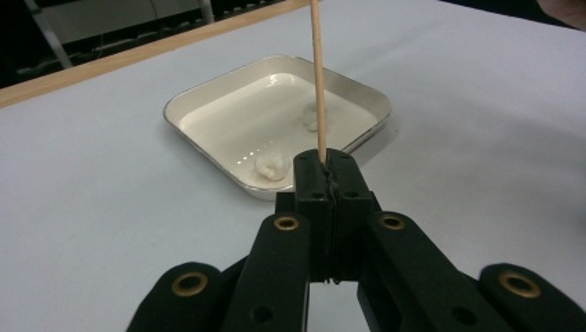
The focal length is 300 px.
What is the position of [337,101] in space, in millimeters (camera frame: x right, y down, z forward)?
(42, -61, 283)

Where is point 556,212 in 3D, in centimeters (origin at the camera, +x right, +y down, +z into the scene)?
(16.9, 3.0, 19.2)

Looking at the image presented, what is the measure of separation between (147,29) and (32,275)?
213.9cm

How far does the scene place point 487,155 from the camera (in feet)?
0.755

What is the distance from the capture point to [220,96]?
0.289 metres

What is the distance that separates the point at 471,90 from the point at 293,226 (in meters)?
0.298

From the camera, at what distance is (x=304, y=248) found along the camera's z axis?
6.4 cm

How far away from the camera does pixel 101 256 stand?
0.581 ft

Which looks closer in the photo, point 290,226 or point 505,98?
point 290,226

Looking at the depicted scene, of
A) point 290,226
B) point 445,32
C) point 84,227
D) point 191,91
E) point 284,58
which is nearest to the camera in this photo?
point 290,226

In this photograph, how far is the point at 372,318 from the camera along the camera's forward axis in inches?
2.78

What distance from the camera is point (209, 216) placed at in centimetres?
19.6

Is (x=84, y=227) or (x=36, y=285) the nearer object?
(x=36, y=285)

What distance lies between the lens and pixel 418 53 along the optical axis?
1.165 ft

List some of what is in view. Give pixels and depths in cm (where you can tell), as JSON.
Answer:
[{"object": "tray", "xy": [209, 93], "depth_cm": 28.2}, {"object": "skewer", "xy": [318, 76]}]

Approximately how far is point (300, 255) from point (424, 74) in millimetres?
316

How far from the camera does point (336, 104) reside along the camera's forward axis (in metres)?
0.280

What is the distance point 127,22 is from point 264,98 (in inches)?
64.12
